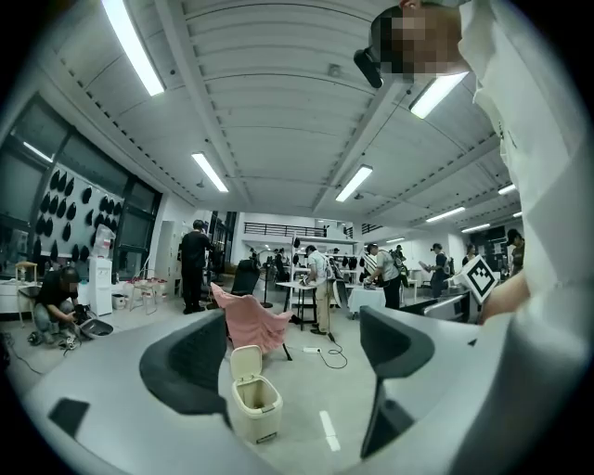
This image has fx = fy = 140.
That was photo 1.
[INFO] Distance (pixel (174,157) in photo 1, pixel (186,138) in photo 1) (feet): 2.5
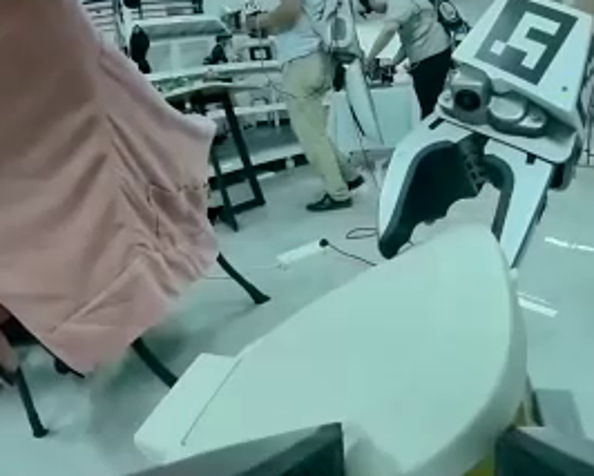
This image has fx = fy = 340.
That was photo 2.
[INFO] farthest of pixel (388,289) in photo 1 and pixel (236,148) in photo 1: pixel (388,289) in photo 1
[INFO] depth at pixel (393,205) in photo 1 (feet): 11.1
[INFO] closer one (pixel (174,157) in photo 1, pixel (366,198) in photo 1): pixel (174,157) in photo 1
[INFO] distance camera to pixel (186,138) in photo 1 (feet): 5.4
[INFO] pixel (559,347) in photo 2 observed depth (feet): 2.0
